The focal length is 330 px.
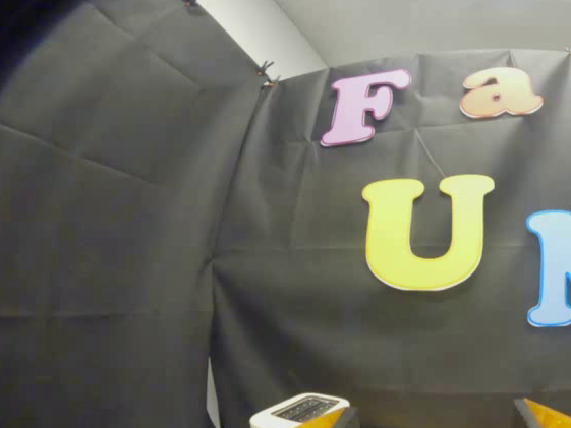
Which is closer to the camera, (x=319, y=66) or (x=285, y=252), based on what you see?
(x=285, y=252)

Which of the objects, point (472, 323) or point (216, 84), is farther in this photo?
point (216, 84)

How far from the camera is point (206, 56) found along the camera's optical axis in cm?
115.2

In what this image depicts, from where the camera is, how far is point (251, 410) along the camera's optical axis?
0.88 meters

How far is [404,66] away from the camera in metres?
1.08

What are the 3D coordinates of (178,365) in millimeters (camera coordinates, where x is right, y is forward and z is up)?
(-361, 844, -459)

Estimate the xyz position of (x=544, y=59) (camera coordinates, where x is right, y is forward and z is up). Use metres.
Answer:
(0.801, 0.781, 0.700)

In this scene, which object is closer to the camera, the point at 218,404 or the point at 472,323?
the point at 472,323

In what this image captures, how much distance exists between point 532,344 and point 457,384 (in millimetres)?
215

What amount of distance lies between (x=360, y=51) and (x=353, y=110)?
177.3 cm

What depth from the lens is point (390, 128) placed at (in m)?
0.96

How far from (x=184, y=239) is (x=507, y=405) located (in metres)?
1.03

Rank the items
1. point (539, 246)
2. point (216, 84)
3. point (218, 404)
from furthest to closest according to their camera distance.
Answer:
point (216, 84), point (218, 404), point (539, 246)

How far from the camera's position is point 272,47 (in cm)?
207.3

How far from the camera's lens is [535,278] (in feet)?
1.85

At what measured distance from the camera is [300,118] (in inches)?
47.43

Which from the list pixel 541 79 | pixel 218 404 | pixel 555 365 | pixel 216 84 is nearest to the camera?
pixel 555 365

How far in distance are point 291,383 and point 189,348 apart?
0.33 metres

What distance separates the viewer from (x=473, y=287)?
645 mm

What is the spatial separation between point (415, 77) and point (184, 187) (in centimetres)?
87.7

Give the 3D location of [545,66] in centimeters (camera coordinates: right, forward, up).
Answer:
(78.9, 76.8, 65.1)

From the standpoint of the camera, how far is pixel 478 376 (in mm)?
557

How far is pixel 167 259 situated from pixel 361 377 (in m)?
0.67
